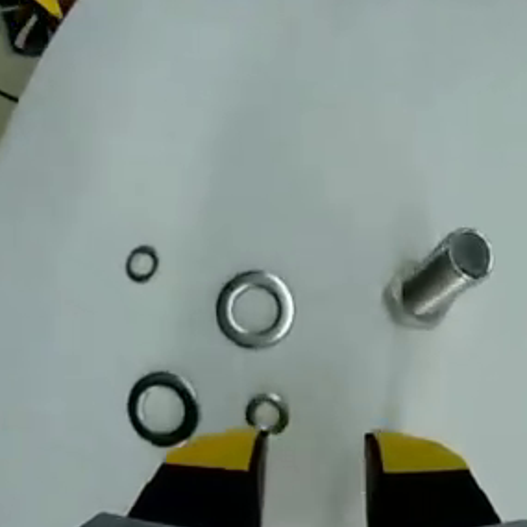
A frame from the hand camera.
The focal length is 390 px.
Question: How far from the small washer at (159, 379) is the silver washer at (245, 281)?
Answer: ~0.060 m

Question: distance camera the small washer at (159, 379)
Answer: ~0.164 m

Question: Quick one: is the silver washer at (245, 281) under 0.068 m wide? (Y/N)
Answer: Y

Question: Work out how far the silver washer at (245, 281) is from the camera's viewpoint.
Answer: ~0.178 m

